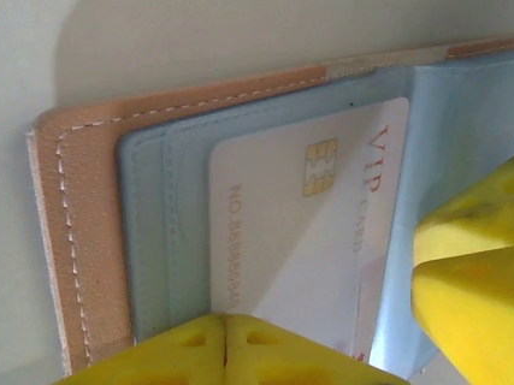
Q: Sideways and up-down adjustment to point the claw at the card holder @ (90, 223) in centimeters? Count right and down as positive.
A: (-2.2, -3.1)
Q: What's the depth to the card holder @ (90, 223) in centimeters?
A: 7.5
